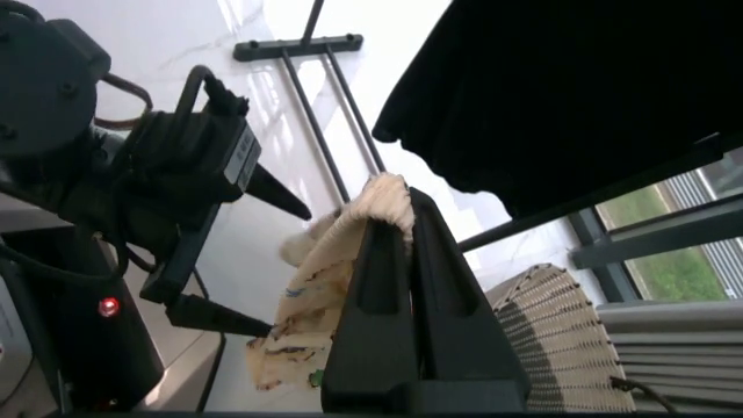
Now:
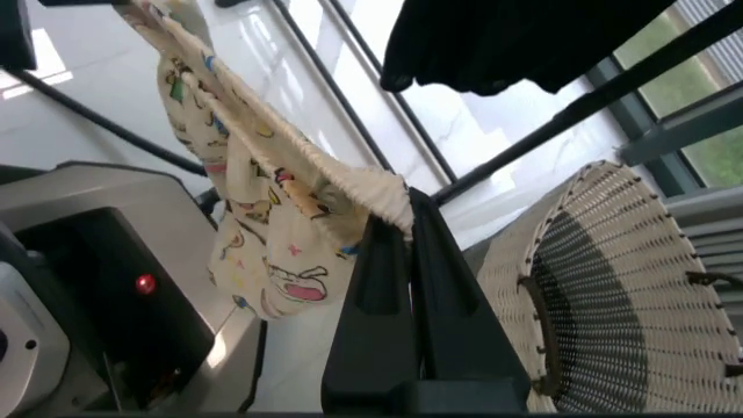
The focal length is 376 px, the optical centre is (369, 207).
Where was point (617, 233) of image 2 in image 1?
[556, 331]
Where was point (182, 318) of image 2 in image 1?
[137, 347]
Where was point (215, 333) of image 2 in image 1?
[165, 367]
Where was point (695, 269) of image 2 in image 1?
[618, 375]
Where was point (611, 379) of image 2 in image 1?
out of view
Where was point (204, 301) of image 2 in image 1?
[163, 333]
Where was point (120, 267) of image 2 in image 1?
[86, 291]
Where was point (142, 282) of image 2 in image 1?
[105, 304]
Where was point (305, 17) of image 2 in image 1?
[311, 83]
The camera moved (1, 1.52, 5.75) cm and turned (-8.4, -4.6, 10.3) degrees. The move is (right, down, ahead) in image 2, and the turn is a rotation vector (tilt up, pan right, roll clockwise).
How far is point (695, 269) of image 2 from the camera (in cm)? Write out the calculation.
Same point in image 1: (618, 375)
Lens distortion: too large to triangulate
Depth by eye ≈ 57.9 cm
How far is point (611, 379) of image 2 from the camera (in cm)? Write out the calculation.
Same point in image 1: out of view, so can't triangulate
Depth by eye ≈ 73.0 cm
